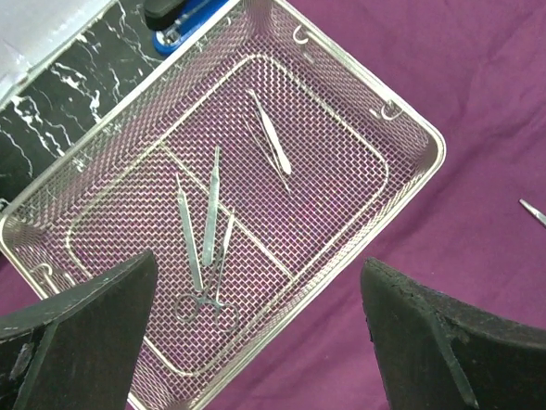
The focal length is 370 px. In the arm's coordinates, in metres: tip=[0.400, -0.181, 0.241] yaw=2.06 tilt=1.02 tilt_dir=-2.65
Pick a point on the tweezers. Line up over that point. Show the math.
Tweezers: at (543, 220)
Going straight down, the gripper lands at: (263, 269)
Offset right in the image ≈ 0.284 m
Offset up in the image ≈ 0.049 m
Image right, in the arm's axes = (cos(yaw), sin(yaw)) = (cos(2.06), sin(2.06)) = (-0.470, 0.883)
Image up, in the arm's axes = (-sin(yaw), cos(yaw)) = (-0.883, -0.470)
Move = offset right × image right + offset up × image up = 0.284 × (-0.470, 0.883) + 0.049 × (-0.883, -0.470) = (-0.177, 0.228) m
New position = tip + move = (0.400, -0.181) + (-0.177, 0.228) = (0.223, 0.047) m
Length of the move = √((-0.177)² + 0.228²) = 0.289 m
Already lined up (within 0.02 m)? 0.289 ≥ 0.02, so no
